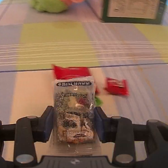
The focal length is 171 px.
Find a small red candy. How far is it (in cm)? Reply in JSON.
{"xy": [116, 86], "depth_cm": 24.6}
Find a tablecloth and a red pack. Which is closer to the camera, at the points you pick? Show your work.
Tablecloth: at (159, 84), depth ≈ 27.6 cm
Red pack: at (71, 72), depth ≈ 24.8 cm
Comparison: 24.8 < 27.6
Answer: red pack
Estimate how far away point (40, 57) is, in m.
0.312
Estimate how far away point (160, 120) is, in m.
0.220
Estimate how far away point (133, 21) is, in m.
0.449
